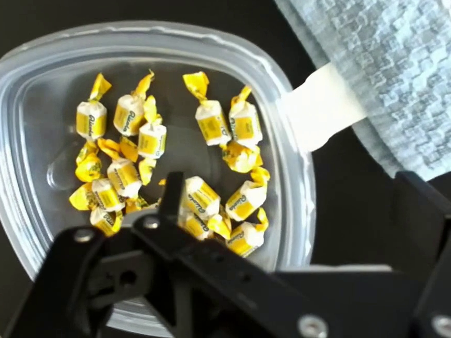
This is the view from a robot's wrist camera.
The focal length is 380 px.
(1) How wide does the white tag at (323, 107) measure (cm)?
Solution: 3.5
